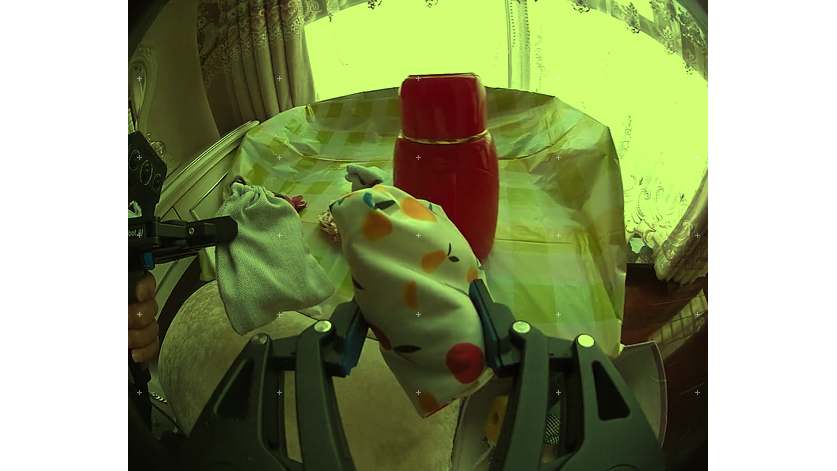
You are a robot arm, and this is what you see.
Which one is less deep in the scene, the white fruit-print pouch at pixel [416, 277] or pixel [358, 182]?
the white fruit-print pouch at pixel [416, 277]
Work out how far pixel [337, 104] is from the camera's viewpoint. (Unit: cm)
64.0 cm
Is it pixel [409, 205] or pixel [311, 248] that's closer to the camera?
pixel [409, 205]
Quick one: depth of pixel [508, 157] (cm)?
47.7 cm
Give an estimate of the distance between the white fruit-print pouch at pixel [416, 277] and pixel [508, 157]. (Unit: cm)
48.6 cm
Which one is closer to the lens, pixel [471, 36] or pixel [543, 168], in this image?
pixel [543, 168]
